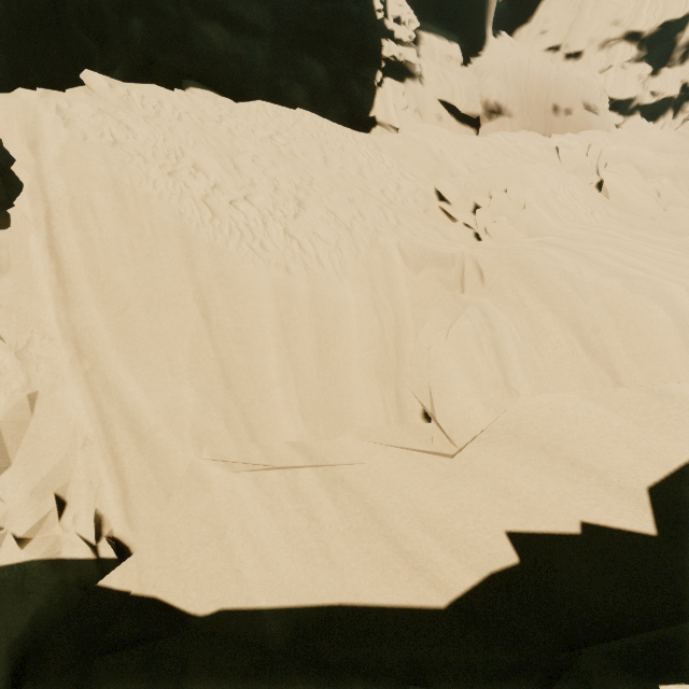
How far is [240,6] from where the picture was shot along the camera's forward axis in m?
14.5

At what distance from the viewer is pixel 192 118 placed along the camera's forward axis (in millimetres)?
8906

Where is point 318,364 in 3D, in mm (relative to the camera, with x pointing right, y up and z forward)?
(-512, -386, 6684)

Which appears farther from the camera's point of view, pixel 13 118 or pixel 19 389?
pixel 13 118

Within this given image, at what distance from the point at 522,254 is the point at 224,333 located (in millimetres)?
5455

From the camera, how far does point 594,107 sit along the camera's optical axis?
2859 centimetres

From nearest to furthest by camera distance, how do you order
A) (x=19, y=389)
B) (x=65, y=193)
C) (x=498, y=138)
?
(x=19, y=389) → (x=65, y=193) → (x=498, y=138)

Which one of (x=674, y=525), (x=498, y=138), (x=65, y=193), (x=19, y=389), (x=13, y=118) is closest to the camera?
(x=674, y=525)

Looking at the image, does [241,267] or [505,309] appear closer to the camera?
[505,309]

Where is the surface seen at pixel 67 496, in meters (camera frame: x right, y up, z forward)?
(-4.20, -2.31, 5.21)

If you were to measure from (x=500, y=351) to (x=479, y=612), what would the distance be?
3423 millimetres

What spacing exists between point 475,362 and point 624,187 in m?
12.3

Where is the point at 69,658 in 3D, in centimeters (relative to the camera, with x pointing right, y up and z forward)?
(-279, -319, 350)

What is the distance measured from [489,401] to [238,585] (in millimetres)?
3758

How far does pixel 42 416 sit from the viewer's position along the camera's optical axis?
5191mm

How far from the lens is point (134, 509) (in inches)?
215

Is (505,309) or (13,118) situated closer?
(505,309)

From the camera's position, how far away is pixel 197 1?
13.5 metres

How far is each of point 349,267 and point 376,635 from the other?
19.5ft

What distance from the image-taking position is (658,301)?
18.5 feet

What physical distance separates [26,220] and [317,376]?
5.72 meters

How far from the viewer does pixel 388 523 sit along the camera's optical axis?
3.54 m

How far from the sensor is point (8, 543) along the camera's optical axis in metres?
4.62
